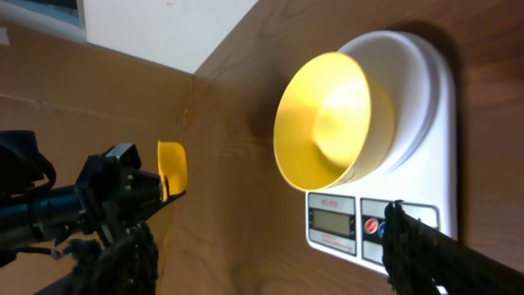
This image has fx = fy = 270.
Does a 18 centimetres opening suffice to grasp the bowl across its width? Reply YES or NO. YES
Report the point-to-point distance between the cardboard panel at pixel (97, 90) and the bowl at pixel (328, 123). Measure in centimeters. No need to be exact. 81
